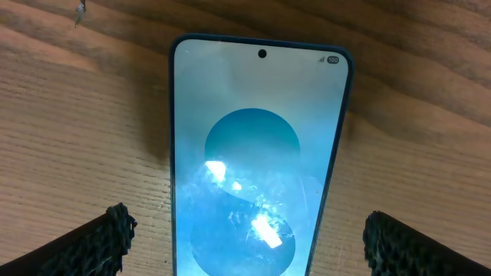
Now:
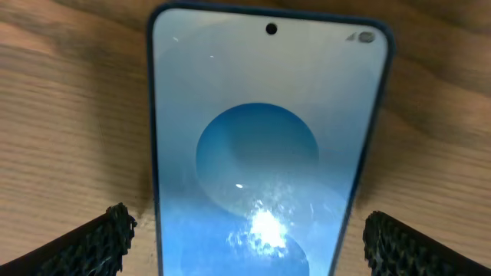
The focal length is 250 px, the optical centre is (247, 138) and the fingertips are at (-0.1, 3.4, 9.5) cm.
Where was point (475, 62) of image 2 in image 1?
[419, 77]
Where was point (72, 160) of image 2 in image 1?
[105, 153]
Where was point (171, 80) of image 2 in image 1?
[187, 91]
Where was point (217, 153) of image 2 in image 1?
[222, 147]
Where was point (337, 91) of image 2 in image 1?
[312, 100]
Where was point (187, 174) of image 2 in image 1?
[198, 164]
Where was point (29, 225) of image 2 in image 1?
[67, 207]
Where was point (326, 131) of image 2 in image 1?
[305, 130]
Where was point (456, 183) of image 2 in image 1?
[412, 172]
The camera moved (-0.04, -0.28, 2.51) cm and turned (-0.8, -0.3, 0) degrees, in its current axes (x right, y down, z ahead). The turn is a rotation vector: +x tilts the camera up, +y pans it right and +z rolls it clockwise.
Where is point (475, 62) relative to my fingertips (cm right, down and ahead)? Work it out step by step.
In image 1: (419, 77)
Lens distortion: small
Corrected for the turn = (419, 77) rotated by (0.8, 0.3, 0) degrees = (422, 73)
Disparity in x = 422 - 475 = -53 px
Pixels from centre = 422 - 247 = 175 px
Depth = (focal length * move right - pixels from centre * move ahead) / disparity = (250 * (-0.04) - 175 * 2.51) / (-53) = (-10 - 439.25) / (-53) = -449.25 / (-53) = 8.5 cm
Right of the camera = (x - centre x) * depth / focal length = (475 - 247) * 8.5 / 250 = 7.8 cm
Down from the camera = (y - centre y) * depth / focal length = (62 - 138) * 8.5 / 250 = -2.6 cm
From the fingertips = (right, down, depth) - fingertips = (7.8, -2.6, 8.5) - (-0.1, 3.4, 9.5) = (7.9, -6.0, -1.0) cm
If I closed now, would that point be between the fingertips? no
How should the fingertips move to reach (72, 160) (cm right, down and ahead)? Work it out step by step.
In image 1: (105, 153)
Lens distortion: small
Corrected for the turn = (105, 153) rotated by (0.8, 0.3, 0) degrees = (107, 149)
Disparity in x = 107 - 72 = 35 px
Pixels from centre = 107 - 247 = -140 px
Depth = (focal length * move right - pixels from centre * move ahead) / disparity = (250 * (-0.04) - (-140) * 2.51) / 35 = (-10 - (-351.4)) / 35 = 341.4 / 35 = 9.8 cm
Right of the camera = (x - centre x) * depth / focal length = (72 - 247) * 9.8 / 250 = -6.9 cm
Down from the camera = (y - centre y) * depth / focal length = (160 - 138) * 9.8 / 250 = 0.9 cm
From the fingertips = (right, down, depth) - fingertips = (-6.9, 0.9, 9.8) - (-0.1, 3.4, 9.5) = (-6.8, -2.5, 0.3) cm
If I closed now, would that point be between the fingertips? no
